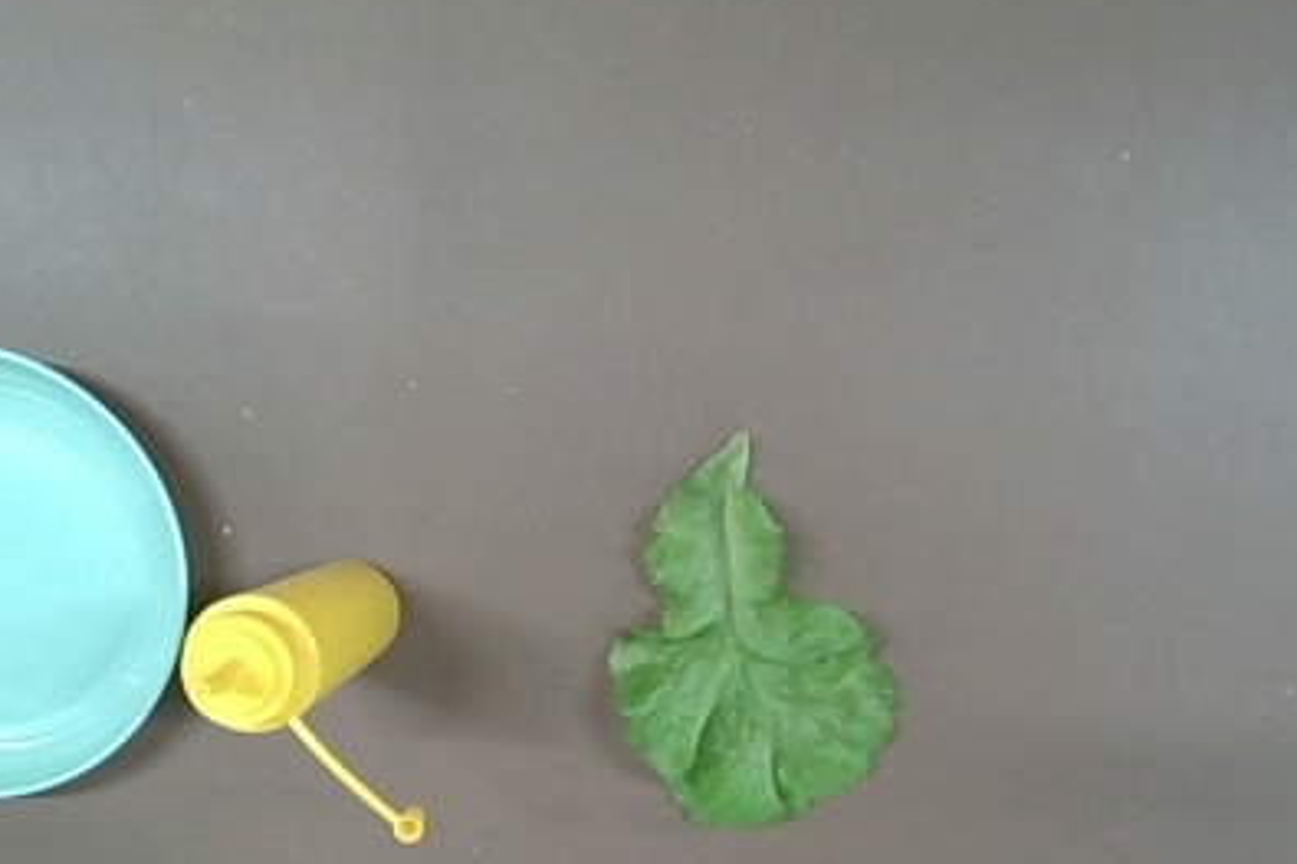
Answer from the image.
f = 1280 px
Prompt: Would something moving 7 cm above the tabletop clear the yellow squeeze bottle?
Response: no

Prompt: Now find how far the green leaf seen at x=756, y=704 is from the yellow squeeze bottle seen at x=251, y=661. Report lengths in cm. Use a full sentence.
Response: A string stretched from the yellow squeeze bottle seen at x=251, y=661 to the green leaf seen at x=756, y=704 would measure 23.1 cm.

